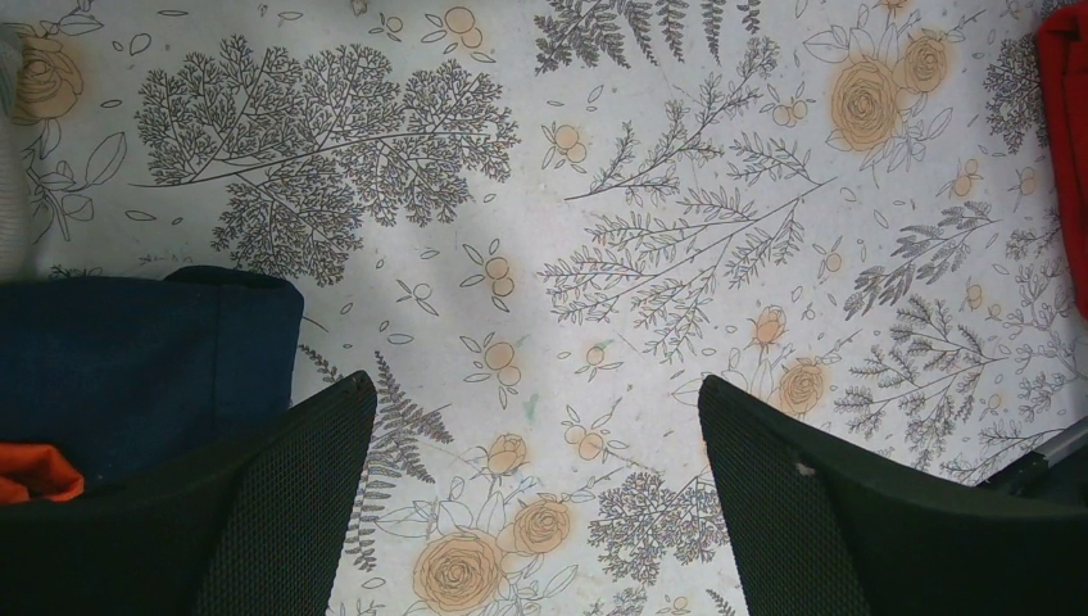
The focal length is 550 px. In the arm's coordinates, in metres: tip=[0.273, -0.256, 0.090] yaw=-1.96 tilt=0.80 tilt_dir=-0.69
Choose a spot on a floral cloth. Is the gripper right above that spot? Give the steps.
Floral cloth: pixel (590, 202)
Where the gripper would land: (481, 335)
Gap right in the image ≈ 0.047 m
Gap up in the image ≈ 0.056 m
Image right, in the arm's axes = (cos(yaw), sin(yaw)) = (cos(-1.96), sin(-1.96)) = (-0.379, -0.925)
Image up, in the arm's axes = (-sin(yaw), cos(yaw)) = (0.925, -0.379)
Move = gap right × image right + gap up × image up = 0.047 × (-0.379, -0.925) + 0.056 × (0.925, -0.379) = (0.034, -0.065) m
New position = tip + move = (0.273, -0.256) + (0.034, -0.065) = (0.307, -0.321) m
Distance to move = √(0.034² + (-0.065)²) = 0.073 m
Lined up (within 0.02 m)? 0.073 ≥ 0.02, so no
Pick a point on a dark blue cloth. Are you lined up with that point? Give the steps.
Dark blue cloth: pixel (149, 362)
Where the gripper would land: (481, 335)
Gap right in the image ≈ -0.112 m
Gap up in the image ≈ -0.001 m
Image right, in the arm's axes = (cos(yaw), sin(yaw)) = (cos(-1.96), sin(-1.96)) = (-0.379, -0.925)
Image up, in the arm's axes = (-sin(yaw), cos(yaw)) = (0.925, -0.379)
Move = gap right × image right + gap up × image up = -0.112 × (-0.379, -0.925) + (-0.001) × (0.925, -0.379) = (0.042, 0.104) m
New position = tip + move = (0.273, -0.256) + (0.042, 0.104) = (0.315, -0.152) m
Distance to move = √(0.042² + 0.104²) = 0.112 m
Lined up (within 0.02 m)? 0.112 ≥ 0.02, so no
